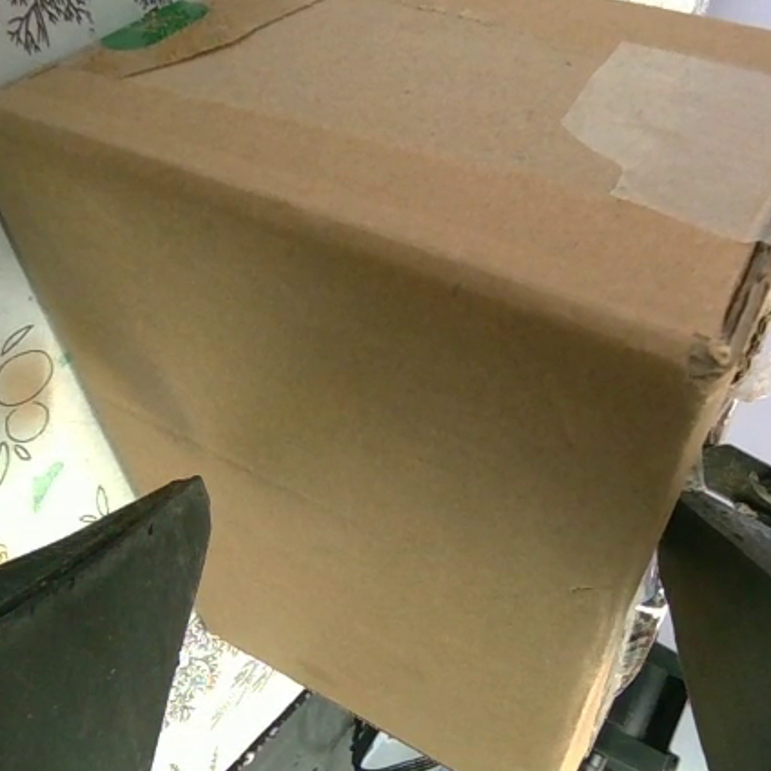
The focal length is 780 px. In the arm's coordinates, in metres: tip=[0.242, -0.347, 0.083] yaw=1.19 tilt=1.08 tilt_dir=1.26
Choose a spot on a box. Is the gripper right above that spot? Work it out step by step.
Box: at (403, 195)
Where the gripper would land: (130, 371)
Error right in the image: about -0.002 m
Error up in the image: about 0.067 m
Image right, in the arm's axes = (cos(yaw), sin(yaw)) = (cos(1.19), sin(1.19)) = (0.372, 0.928)
Image up, in the arm's axes = (-sin(yaw), cos(yaw)) = (-0.928, 0.372)
Move = error right * image right + error up * image up = -0.002 * (0.372, 0.928) + 0.067 * (-0.928, 0.372) = (-0.063, 0.023) m
New position = tip + move = (0.242, -0.347) + (-0.063, 0.023) = (0.179, -0.324) m
Length of the move = sqrt((-0.063)^2 + 0.023^2) = 0.067 m
Lined up (within 0.02 m)? 0.067 >= 0.02, so no
